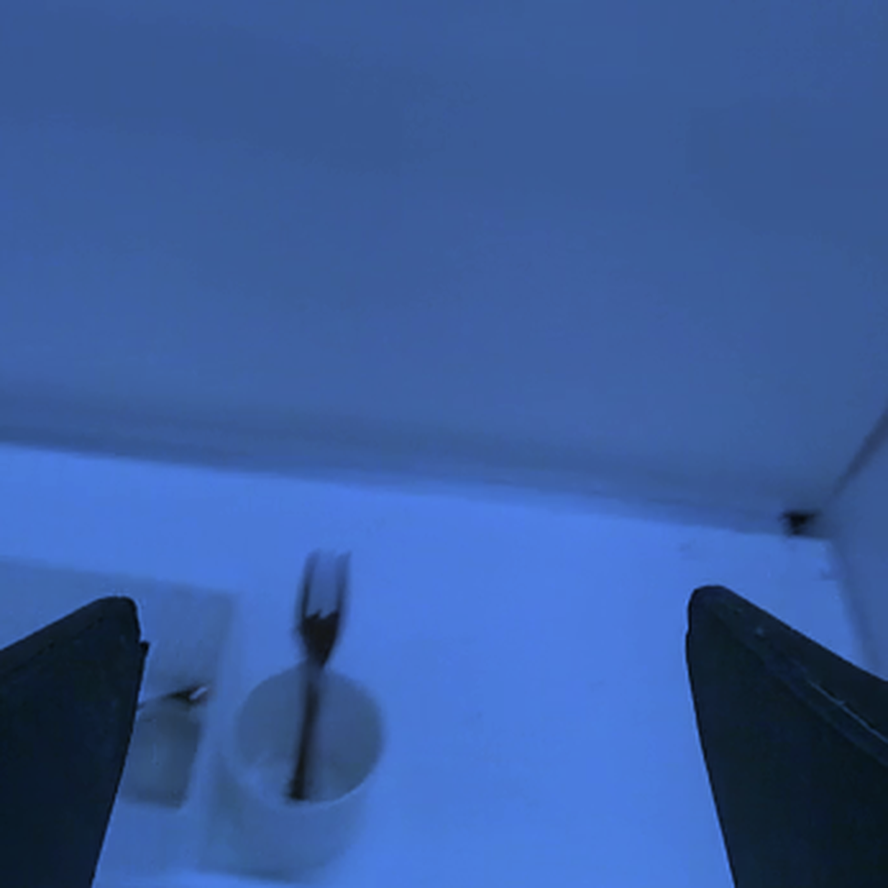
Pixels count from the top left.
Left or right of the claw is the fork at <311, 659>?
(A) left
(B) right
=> A
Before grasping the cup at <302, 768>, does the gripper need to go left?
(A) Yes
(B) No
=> A
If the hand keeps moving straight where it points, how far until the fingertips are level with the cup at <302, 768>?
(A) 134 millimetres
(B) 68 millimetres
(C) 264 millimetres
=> A
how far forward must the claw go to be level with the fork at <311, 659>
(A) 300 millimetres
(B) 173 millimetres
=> B
